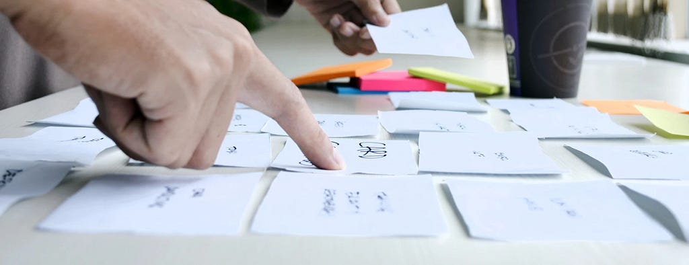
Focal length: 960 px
(1) Give me a length estimate for the orange sticky note at (342, 70). A rough figure will do.
Solution: 7 cm
(2) Which spans more at its longest, the pink sticky note at (395, 82) or the white paper slip at (551, 212)?
Solution: the white paper slip
(3) Can you tell me whether the white paper slip at (551, 212) or the green sticky note at (457, 80) is closer to the camera?
Solution: the white paper slip
